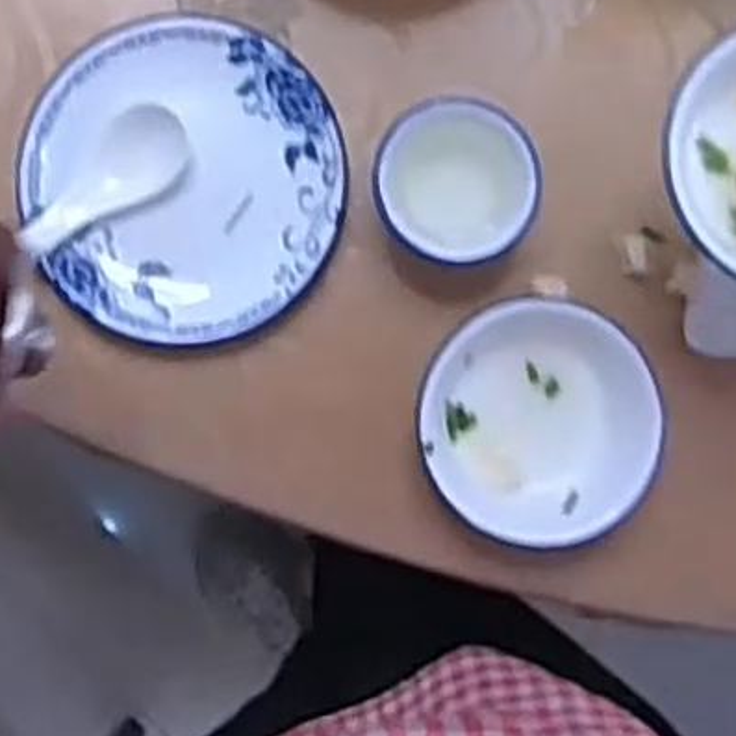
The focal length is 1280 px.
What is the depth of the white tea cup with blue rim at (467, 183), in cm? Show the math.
Edges: (372, 182), (542, 182)
Actual size ≈ 8.3 cm
Size in the image = 542 - 372 = 170 px
Depth = focal length * actual size / size in the image = 1280 * 8.3 / 170 = 62.5 cm
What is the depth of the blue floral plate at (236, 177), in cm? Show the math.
Edges: (181, 13), (181, 350)
Actual size ≈ 16.9 cm
Size in the image = 350 - 13 = 337 px
Depth = focal length * actual size / size in the image = 1280 * 16.9 / 337 = 64.2 cm
